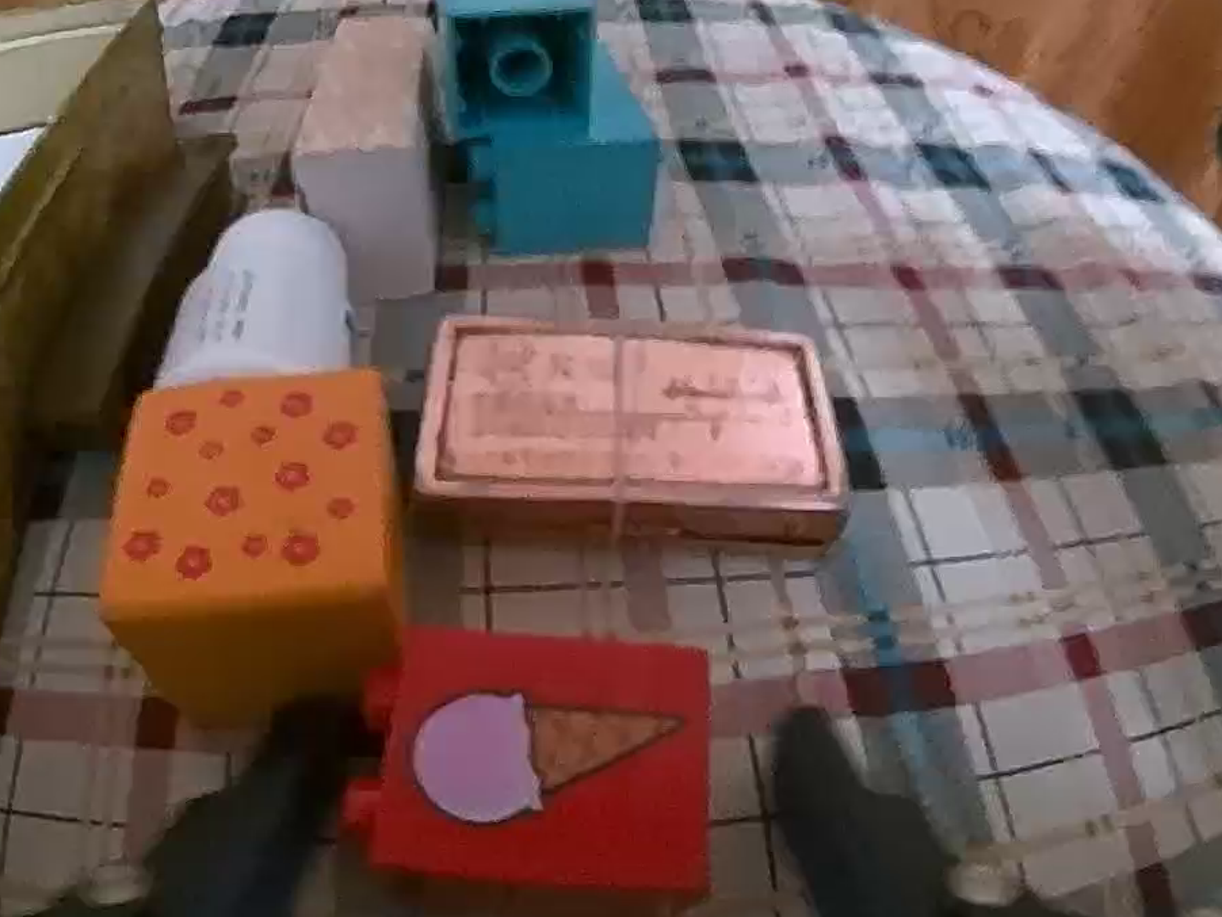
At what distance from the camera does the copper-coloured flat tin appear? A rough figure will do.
roughly 141 mm
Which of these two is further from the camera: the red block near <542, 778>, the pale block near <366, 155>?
the pale block
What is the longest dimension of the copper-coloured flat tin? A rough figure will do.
roughly 73 mm
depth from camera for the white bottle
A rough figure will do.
roughly 134 mm
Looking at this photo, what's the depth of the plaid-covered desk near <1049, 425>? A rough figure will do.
roughly 166 mm
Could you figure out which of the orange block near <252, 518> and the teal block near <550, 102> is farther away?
the teal block
